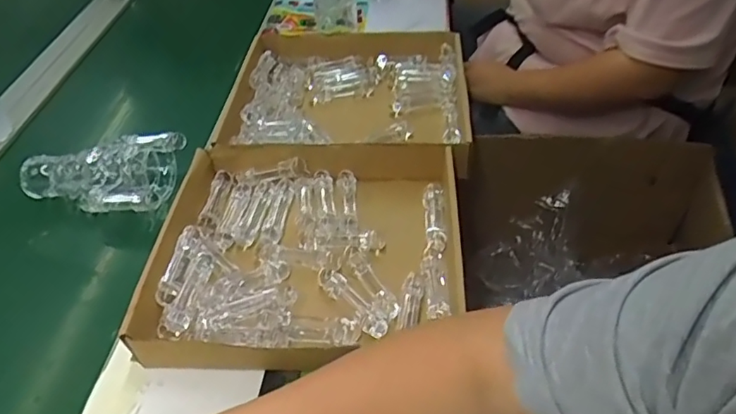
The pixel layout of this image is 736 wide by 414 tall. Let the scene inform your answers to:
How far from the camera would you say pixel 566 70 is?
803 mm

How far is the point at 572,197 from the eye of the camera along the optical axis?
0.87 m

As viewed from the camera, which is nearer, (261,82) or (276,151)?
(276,151)

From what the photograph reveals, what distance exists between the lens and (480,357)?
39.4 centimetres

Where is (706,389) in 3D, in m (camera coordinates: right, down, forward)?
(0.164, 0.088, 0.267)

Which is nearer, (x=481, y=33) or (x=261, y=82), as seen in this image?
(x=261, y=82)

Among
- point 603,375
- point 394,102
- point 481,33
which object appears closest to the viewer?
point 603,375

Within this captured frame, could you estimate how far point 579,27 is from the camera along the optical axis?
0.81m

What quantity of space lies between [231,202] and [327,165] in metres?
0.12

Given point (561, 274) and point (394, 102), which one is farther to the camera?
point (561, 274)

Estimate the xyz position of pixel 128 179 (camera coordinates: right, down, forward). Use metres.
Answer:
(-0.289, -0.034, 0.667)

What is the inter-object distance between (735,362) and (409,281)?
0.33 meters

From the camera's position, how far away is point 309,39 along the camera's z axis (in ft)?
2.88

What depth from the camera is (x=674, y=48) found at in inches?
27.27

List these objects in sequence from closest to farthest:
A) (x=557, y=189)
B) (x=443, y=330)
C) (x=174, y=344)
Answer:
(x=443, y=330)
(x=174, y=344)
(x=557, y=189)

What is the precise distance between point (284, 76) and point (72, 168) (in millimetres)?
327

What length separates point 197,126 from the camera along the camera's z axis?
146.4cm

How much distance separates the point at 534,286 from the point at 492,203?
6.12 inches

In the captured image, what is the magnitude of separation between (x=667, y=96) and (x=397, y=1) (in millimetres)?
537

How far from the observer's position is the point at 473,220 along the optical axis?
0.98 metres

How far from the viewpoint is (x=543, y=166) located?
2.806 ft

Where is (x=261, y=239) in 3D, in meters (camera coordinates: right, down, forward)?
(-0.122, 0.038, 0.636)

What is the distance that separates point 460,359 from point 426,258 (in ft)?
0.59
